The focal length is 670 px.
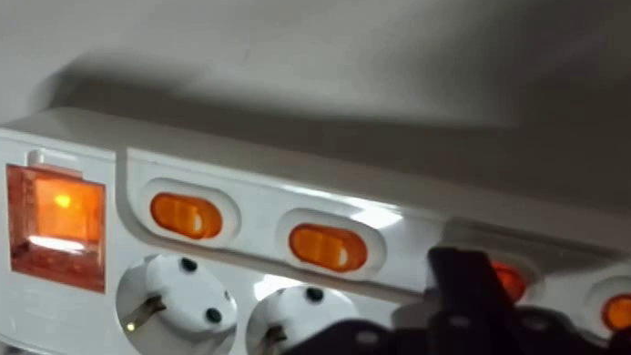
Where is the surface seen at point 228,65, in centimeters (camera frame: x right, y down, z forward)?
(-2.7, -3.5, 21.5)

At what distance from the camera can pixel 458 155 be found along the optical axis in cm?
20.3

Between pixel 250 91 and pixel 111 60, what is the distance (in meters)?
0.049

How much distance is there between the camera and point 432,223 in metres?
0.173

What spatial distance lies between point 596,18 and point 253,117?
0.347 feet

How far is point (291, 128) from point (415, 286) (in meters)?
0.067

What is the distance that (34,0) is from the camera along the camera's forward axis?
8.97 inches

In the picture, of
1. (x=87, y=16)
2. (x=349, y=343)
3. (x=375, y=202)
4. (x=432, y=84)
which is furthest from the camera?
(x=87, y=16)

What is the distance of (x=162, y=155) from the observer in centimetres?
19.0

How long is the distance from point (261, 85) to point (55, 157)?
65 mm

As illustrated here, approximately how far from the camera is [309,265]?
185 millimetres

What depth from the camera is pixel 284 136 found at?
216 mm

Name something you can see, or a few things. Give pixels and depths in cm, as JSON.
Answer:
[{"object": "large orange switch", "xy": [59, 220], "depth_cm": 20.1}]

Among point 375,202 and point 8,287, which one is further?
point 8,287

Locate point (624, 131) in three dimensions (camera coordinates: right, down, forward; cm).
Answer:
(8.8, -1.3, 18.9)

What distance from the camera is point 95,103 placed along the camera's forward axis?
23.2 centimetres

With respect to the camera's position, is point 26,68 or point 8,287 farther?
point 26,68

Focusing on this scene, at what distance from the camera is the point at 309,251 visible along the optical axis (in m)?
0.184
